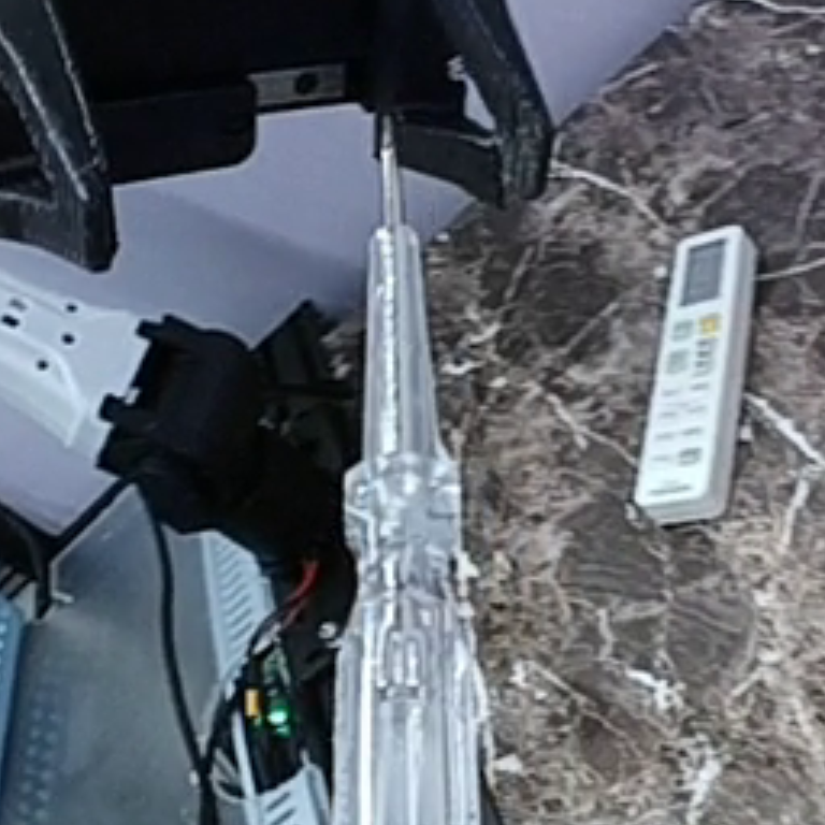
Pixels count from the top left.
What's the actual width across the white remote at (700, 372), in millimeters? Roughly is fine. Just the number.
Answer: 39
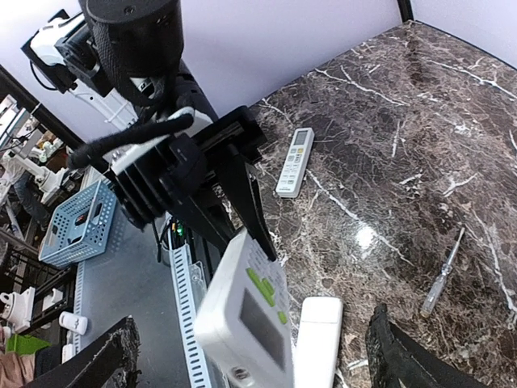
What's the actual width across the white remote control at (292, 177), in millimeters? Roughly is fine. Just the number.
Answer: 37
